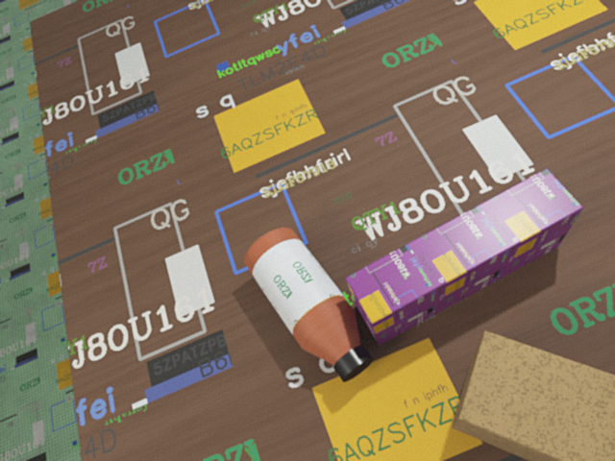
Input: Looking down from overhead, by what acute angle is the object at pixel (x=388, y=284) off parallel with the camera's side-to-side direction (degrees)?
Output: 26 deg
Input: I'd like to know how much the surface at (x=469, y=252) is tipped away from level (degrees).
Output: 0 deg
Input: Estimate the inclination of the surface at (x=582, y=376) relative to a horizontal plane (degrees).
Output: 0 deg
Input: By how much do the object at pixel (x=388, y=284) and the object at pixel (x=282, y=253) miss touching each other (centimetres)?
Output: 0.5 centimeters
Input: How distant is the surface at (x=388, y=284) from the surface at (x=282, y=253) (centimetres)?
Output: 9.9 centimeters
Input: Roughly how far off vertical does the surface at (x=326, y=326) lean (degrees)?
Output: 63 deg
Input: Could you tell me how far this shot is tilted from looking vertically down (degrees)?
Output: 28 deg
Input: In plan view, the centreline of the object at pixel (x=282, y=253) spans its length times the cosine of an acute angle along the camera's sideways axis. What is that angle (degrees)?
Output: 56 deg
